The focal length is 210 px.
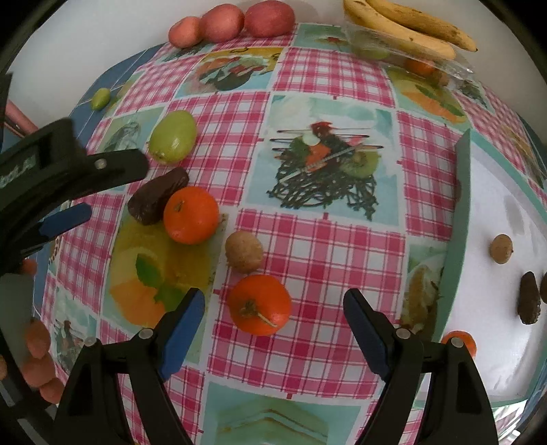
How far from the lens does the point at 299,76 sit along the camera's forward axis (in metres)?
0.17

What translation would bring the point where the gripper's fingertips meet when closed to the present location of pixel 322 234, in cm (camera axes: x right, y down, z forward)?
(3.2, -3.7, 0.7)

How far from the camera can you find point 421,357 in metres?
0.05

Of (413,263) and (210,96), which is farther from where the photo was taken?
(210,96)

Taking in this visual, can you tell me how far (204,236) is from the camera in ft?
0.42

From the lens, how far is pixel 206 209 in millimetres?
124

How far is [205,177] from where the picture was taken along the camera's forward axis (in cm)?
15.8

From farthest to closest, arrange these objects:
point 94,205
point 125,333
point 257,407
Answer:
point 94,205 → point 125,333 → point 257,407

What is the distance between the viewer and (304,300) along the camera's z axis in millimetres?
127

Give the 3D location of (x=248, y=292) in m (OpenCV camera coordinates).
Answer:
(-0.012, 0.030, 0.105)

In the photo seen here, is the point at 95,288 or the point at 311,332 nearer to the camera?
the point at 311,332

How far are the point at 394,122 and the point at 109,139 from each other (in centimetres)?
33.4

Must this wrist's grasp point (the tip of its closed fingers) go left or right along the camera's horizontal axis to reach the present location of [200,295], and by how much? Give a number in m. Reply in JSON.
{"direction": "left", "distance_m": 0.040}

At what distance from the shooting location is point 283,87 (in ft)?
0.56

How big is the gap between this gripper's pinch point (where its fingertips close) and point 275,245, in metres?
0.03

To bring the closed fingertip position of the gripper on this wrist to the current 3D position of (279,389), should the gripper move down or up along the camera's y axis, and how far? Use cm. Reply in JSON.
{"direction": "down", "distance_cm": 6.7}

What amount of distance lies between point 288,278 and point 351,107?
0.518 feet

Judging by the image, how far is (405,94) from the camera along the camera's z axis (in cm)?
15.2

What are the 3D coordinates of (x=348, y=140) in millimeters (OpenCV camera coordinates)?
(62, -77, 150)

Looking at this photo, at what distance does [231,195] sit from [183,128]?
0.07 metres

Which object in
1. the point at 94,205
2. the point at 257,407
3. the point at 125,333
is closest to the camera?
the point at 257,407

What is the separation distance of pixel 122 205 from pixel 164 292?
99 mm

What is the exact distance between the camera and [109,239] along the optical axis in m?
0.16

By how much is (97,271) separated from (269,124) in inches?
8.44

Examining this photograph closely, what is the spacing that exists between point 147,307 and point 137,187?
11.0 cm

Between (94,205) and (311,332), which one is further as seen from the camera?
(94,205)

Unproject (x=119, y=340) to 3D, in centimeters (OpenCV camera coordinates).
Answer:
(-13.6, 9.4, 13.2)
